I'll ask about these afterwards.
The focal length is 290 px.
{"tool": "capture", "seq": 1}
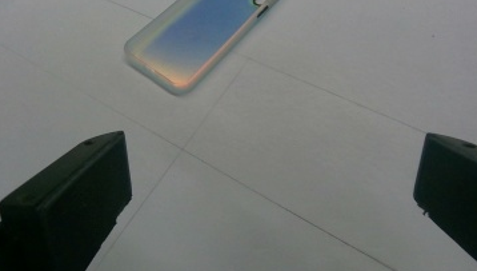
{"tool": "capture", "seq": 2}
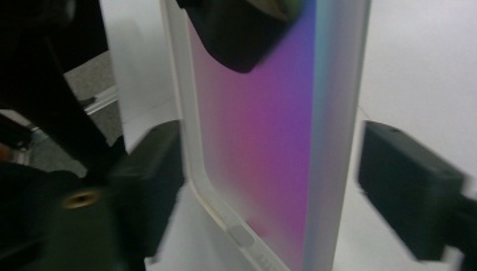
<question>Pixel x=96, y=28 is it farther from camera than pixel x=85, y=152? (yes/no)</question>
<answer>Yes</answer>
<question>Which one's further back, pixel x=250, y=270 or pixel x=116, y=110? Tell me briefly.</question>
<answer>Pixel x=116, y=110.</answer>
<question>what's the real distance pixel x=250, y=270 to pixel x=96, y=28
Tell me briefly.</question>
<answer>Best guess: 138 cm.</answer>
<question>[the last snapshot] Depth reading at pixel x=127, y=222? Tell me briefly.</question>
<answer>About 7 cm.</answer>
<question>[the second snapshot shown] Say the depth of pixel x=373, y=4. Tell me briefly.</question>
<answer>That's 27 cm.</answer>
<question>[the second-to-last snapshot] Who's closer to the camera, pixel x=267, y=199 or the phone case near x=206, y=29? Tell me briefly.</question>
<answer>Pixel x=267, y=199, by the look of it.</answer>
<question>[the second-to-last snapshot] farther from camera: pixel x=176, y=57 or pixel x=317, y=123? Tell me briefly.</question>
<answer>It's pixel x=176, y=57.</answer>
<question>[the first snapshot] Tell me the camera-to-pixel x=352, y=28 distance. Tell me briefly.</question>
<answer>About 24 cm from the camera.</answer>
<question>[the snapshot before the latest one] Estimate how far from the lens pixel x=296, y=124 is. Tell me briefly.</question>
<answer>Roughly 21 cm from the viewpoint.</answer>
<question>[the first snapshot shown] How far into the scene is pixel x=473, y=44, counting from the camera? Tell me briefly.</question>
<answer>I'd estimate 22 cm.</answer>
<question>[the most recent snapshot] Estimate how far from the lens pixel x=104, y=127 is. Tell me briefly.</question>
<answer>It's roughly 126 cm from the lens.</answer>
